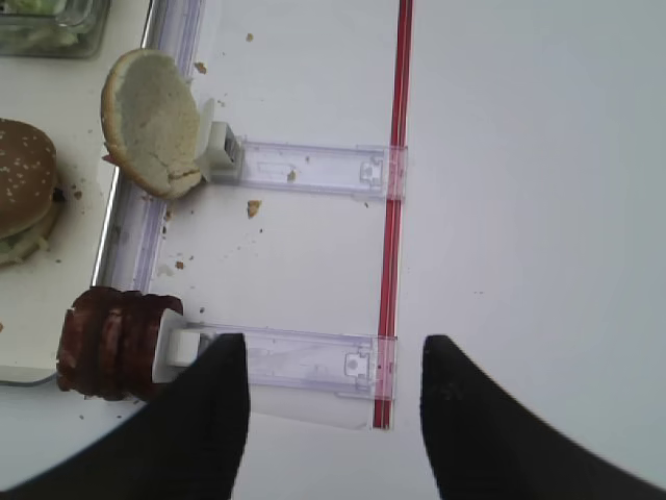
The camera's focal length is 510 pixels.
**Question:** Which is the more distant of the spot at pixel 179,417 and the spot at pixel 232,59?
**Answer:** the spot at pixel 232,59

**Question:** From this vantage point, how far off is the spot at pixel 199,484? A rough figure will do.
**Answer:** 8 centimetres

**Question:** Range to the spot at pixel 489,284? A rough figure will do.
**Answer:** 34 centimetres

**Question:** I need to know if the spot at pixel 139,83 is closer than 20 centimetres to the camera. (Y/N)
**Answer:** N

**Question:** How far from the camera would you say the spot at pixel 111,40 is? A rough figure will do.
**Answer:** 39 centimetres

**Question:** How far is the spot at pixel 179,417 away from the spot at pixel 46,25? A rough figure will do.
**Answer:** 37 centimetres

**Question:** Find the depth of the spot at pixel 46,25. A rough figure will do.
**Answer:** 36 centimetres

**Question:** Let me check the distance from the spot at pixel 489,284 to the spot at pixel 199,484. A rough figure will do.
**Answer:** 28 centimetres

